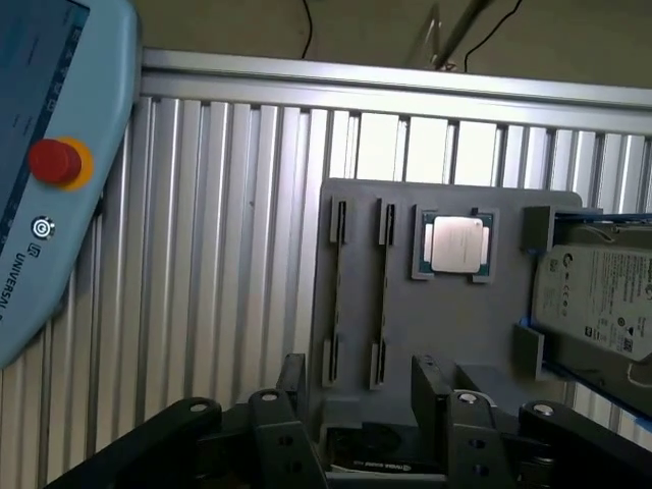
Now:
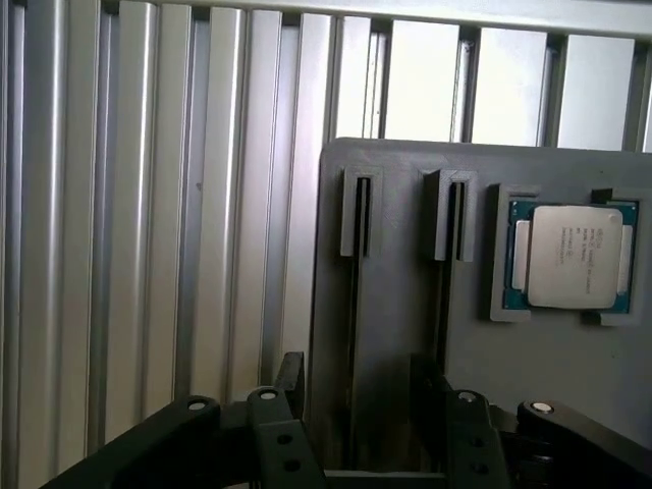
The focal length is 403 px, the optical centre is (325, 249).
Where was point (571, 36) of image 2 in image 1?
[461, 121]
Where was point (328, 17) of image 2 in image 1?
[325, 111]
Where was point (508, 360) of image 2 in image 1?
[425, 302]
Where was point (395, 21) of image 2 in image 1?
[363, 113]
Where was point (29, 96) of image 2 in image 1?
[159, 153]
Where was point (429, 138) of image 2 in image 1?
[381, 178]
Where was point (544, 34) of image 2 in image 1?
[446, 120]
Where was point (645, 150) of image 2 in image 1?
[504, 185]
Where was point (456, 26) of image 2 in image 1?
[397, 116]
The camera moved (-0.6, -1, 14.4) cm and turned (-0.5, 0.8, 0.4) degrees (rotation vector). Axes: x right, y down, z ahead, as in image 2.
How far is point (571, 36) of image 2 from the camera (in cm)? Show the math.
Match in image 1: (461, 121)
Lens distortion: small
Without the rotation = (461, 121) rotated by (0.5, -0.8, -0.4) degrees = (454, 117)
Parallax in x = 454 - 571 = -117 px
Pixels from centre = 454 - 325 = 129 px
Depth = (focal length * move right - pixels from centre * move ahead) / parallax = (403 * (-0.6) - 129 * 14.4) / (-117) = (-241.8 - 1857.6) / (-117) = -2099.4 / (-117) = 17.9 cm
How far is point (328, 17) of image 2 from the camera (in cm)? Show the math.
Match in image 1: (325, 111)
Lens distortion: small
Without the rotation = (325, 111) rotated by (0.5, -0.8, -0.4) degrees = (318, 107)
Parallax in y = 107 - 17 = 90 px
Pixels from centre = 107 - 249 = -142 px
Depth = (focal length * move down - pixels from centre * move ahead) / parallax = (403 * (-1) - (-142) * 14.4) / 90 = (-403 - (-2044.8)) / 90 = 1641.8 / 90 = 18.2 cm
